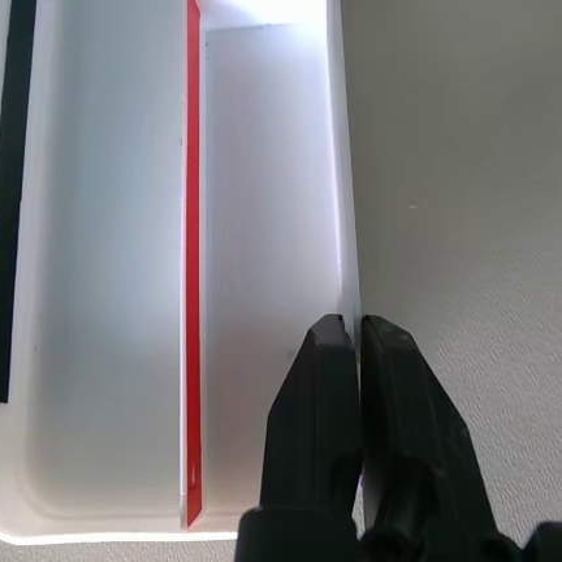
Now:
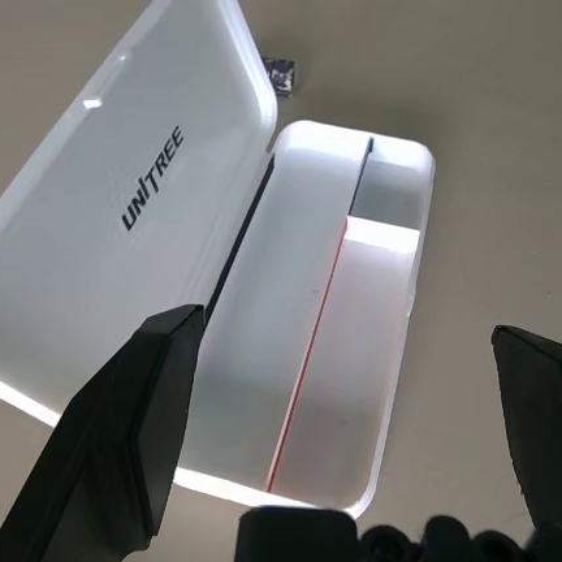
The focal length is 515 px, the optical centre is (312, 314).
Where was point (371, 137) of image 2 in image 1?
out of view
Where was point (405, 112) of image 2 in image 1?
out of view
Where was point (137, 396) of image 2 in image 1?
on the gripper
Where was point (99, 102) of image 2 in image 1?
out of view
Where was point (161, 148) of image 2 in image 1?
out of view
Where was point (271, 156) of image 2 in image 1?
out of view
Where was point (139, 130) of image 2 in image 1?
out of view
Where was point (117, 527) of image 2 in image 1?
on the gripper
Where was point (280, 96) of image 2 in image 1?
out of view
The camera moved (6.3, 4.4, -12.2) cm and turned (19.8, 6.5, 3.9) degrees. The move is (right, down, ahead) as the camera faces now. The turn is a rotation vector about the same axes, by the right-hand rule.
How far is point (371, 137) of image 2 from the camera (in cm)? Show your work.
Same point in image 1: out of view, so can't triangulate
Depth ≈ 27.7 cm
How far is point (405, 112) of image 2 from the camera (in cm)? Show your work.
Same point in image 1: out of view, so can't triangulate
Depth ≈ 31.6 cm
